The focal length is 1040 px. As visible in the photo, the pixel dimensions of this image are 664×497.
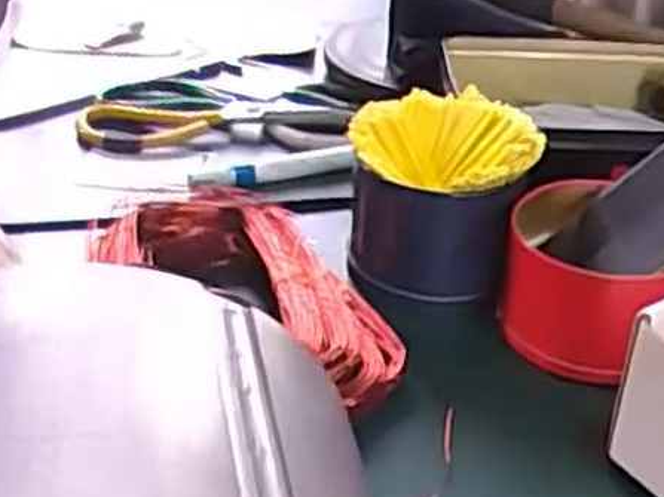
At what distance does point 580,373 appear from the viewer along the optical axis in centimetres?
54.0

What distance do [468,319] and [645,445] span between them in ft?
0.463

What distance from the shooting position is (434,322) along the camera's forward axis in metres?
0.576

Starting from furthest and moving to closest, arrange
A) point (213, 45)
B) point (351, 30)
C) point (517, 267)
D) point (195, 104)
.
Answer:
point (213, 45)
point (351, 30)
point (195, 104)
point (517, 267)

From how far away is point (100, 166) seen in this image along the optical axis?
74.2cm

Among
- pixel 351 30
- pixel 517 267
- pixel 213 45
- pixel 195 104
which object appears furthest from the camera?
pixel 213 45

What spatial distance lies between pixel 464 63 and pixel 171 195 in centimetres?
23.3

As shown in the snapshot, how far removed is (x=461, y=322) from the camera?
575mm

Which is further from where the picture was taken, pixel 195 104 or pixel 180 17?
pixel 180 17

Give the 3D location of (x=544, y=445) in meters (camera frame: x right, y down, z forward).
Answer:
(0.105, 0.097, 0.510)

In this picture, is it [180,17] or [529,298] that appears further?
[180,17]

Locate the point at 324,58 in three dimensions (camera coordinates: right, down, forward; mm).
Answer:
(-5, -157, 856)

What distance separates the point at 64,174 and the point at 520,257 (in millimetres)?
352

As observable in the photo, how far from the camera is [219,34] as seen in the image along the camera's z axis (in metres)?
1.080

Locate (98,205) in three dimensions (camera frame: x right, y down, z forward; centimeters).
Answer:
(-15.8, -3.0, 73.5)

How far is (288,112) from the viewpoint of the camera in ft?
2.525

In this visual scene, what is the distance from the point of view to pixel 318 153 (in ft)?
2.367

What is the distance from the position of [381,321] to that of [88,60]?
1.458 ft

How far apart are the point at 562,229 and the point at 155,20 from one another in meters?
0.644

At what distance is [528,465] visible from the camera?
1.661 ft

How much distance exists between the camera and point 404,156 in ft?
1.966

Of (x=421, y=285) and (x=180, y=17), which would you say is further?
(x=180, y=17)

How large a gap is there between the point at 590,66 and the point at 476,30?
92mm
